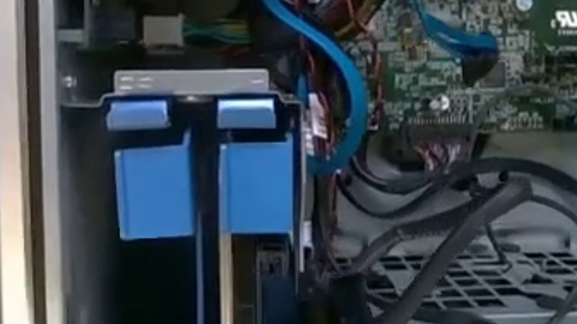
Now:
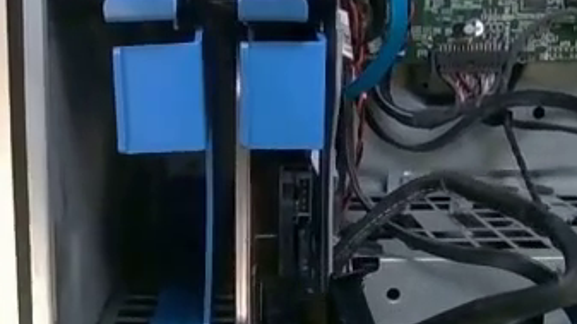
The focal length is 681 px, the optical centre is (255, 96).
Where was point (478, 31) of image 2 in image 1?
[444, 105]
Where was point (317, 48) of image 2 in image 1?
[285, 147]
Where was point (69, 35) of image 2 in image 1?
[77, 139]
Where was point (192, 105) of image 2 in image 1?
[181, 197]
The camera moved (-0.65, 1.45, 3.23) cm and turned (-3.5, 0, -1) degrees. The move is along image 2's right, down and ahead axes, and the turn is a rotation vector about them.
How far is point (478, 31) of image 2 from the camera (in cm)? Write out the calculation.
In image 1: (444, 105)
Lens distortion: small
With the camera's turn undone = (444, 105) rotated by (3.5, 0, 1) degrees = (444, 67)
Shift in y = 67 - 31 = 36 px
Pixels from centre = 67 - 96 = -29 px
Depth = (focal length * move down - pixels from centre * move ahead) / shift = (681 * 1.45 - (-29) * 3.23) / 36 = (987.45 - (-93.67)) / 36 = 1081.12 / 36 = 30.0 cm
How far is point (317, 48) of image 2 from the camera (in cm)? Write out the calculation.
In image 1: (285, 147)
Lens distortion: small
With the camera's turn undone = (285, 147) rotated by (3.5, 0, 1) degrees = (284, 106)
Shift in y = 106 - 48 = 58 px
Pixels from centre = 106 - 96 = 10 px
Depth = (focal length * move down - pixels from centre * move ahead) / shift = (681 * 1.45 - 10 * 3.23) / 58 = (987.45 - 32.3) / 58 = 955.15 / 58 = 16.5 cm
